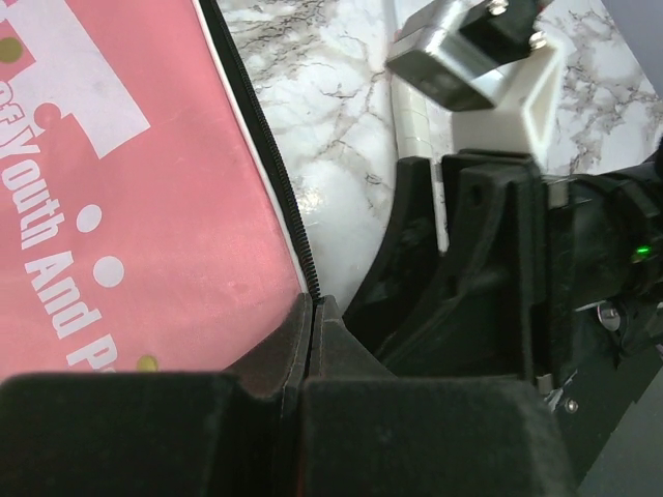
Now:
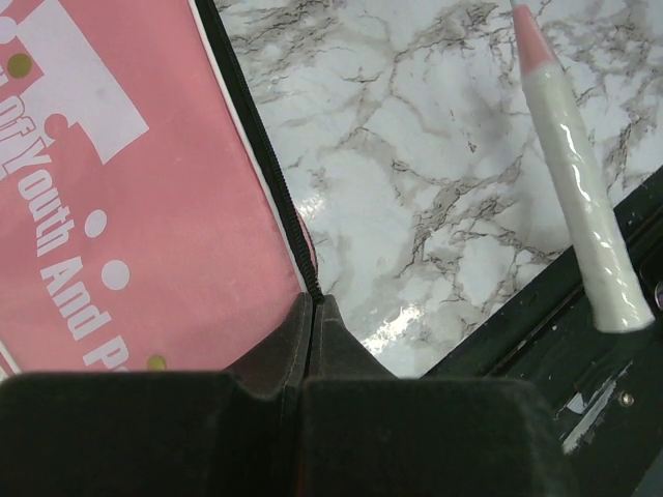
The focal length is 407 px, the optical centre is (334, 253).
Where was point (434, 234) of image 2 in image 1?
hidden
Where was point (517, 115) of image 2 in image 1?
hidden
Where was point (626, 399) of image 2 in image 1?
[571, 405]
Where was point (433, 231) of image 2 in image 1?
hidden
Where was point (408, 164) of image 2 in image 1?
[381, 177]
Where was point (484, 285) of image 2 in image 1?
hidden
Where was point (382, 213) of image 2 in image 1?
[356, 223]
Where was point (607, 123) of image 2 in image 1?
[559, 153]
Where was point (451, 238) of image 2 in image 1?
hidden
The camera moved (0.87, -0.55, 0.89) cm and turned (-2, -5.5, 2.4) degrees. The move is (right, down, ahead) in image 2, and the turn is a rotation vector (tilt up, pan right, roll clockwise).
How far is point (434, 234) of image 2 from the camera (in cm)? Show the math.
Match in image 1: hidden, so can't triangulate
Depth ≈ 28.2 cm
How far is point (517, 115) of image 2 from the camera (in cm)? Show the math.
Match in image 1: hidden, so can't triangulate
Depth ≈ 33.6 cm
